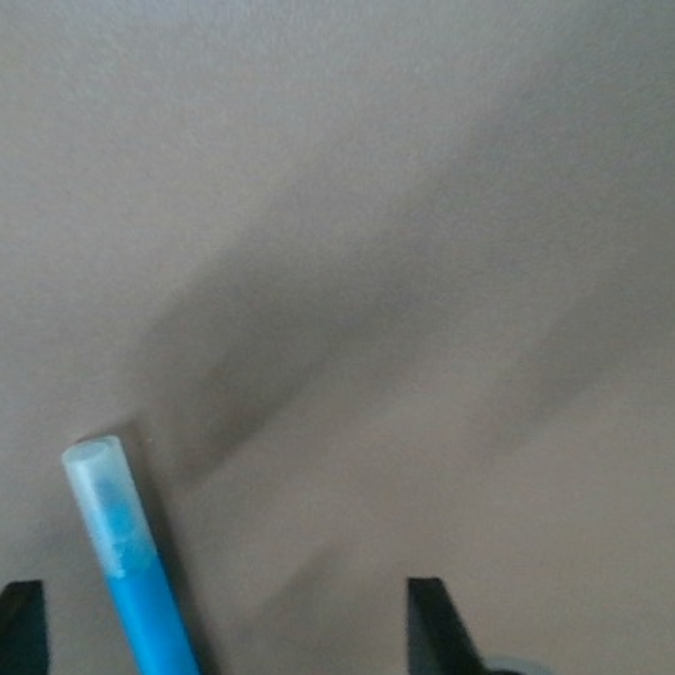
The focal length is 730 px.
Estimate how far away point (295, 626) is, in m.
0.21
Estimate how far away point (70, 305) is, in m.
0.18
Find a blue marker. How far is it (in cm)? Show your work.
Pixel: (101, 475)
Edge pixels: (124, 626), (176, 608)
Size in the image = √((176 - 124)² + (626 - 608)²) = 55 px
Real size ≈ 1.4 cm
Distance from the camera = focal length × real size / size in the image = 730 × 1.4 / 55 = 18.6 cm
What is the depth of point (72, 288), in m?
0.18
